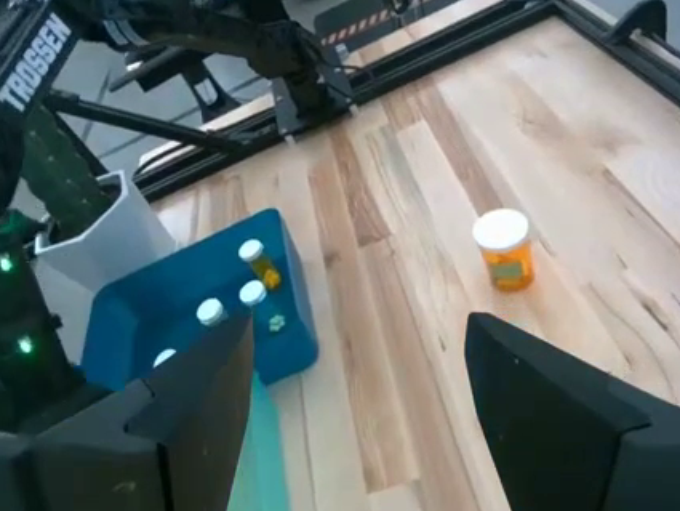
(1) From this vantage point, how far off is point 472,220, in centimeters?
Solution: Around 55.2 cm.
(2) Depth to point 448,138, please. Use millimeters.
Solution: That's 662 mm.
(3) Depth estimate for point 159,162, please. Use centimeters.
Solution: Looks like 92.0 cm.
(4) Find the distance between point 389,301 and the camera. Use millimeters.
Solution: 523 mm from the camera.
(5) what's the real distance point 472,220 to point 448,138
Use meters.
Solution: About 0.156 m apart.
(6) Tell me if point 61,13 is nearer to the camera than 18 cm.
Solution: no
